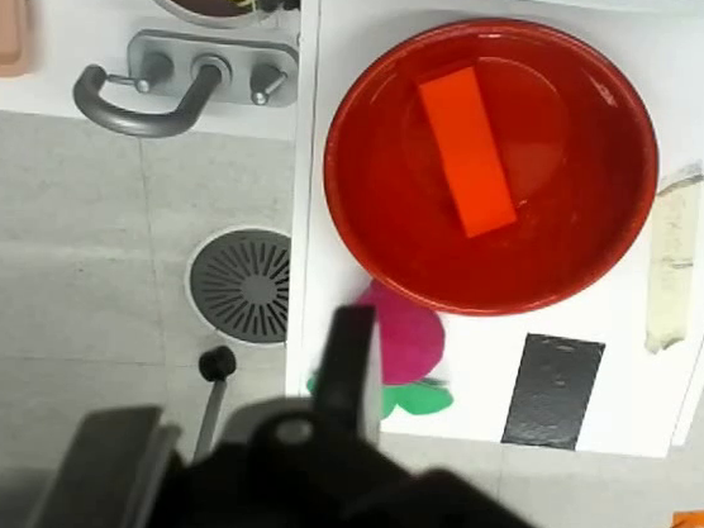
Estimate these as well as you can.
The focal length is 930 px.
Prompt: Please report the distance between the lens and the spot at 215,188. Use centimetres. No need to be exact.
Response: 148

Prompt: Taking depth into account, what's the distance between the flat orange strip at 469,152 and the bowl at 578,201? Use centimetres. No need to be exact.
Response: 6

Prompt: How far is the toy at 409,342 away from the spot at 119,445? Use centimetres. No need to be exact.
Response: 40

